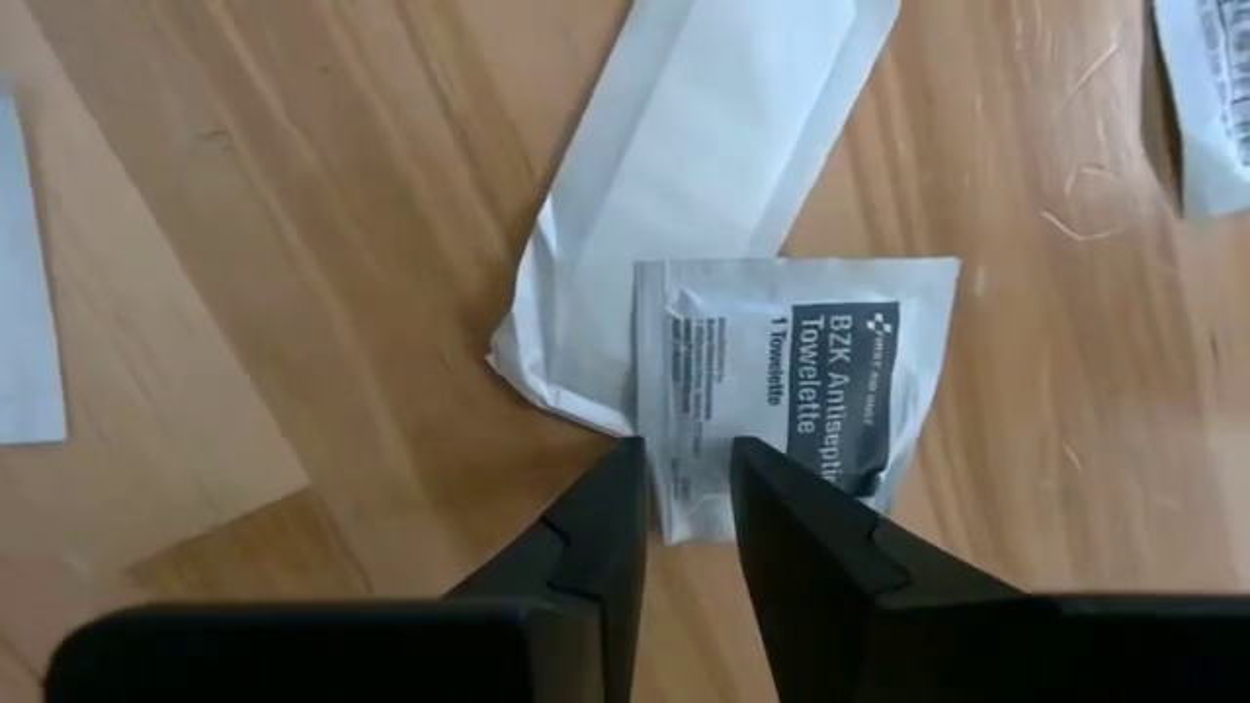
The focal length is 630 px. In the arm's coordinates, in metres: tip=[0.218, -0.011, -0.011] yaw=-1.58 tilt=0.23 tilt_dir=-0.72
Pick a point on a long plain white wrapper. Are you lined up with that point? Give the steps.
Long plain white wrapper: at (704, 178)
Spot straight below the gripper: (690, 446)
Gap right in the picture ≈ 0.002 m
Gap up in the picture ≈ 0.048 m
Picture right, in the arm's axes = (cos(yaw), sin(yaw)) = (cos(-1.58), sin(-1.58)) = (-0.009, -1.000)
Picture up, in the arm's axes = (-sin(yaw), cos(yaw)) = (1.000, -0.009)
Move = gap right * picture right + gap up * picture up = 0.002 * (-0.009, -1.000) + 0.048 * (1.000, -0.009) = (0.048, -0.002) m
New position = tip + move = (0.218, -0.011) + (0.048, -0.002) = (0.266, -0.013) m
Distance to move = sqrt(0.048^2 + (-0.002)^2) = 0.048 m
Lined up (within 0.02 m)? 0.048 >= 0.02, so no
